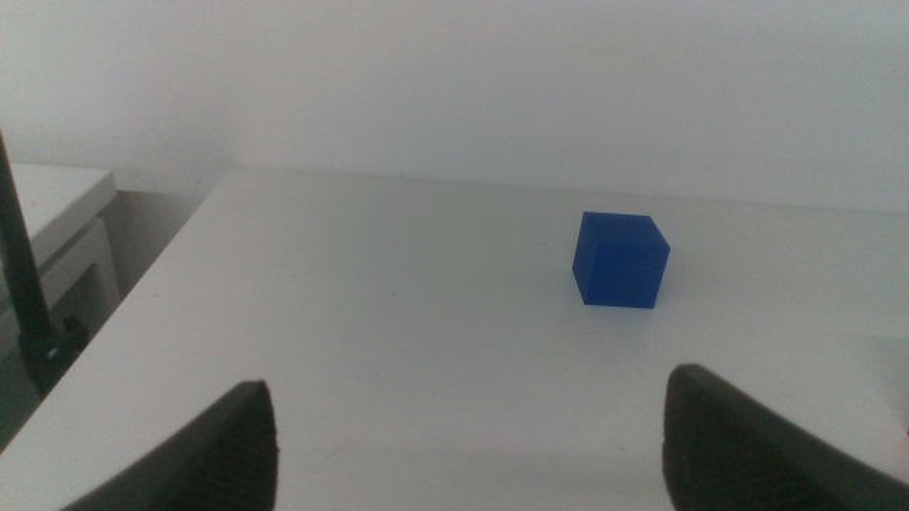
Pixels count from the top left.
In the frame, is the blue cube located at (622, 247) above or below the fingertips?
above

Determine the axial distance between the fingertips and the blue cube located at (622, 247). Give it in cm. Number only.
31

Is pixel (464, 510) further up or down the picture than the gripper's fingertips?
down

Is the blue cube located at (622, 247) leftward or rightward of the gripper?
right

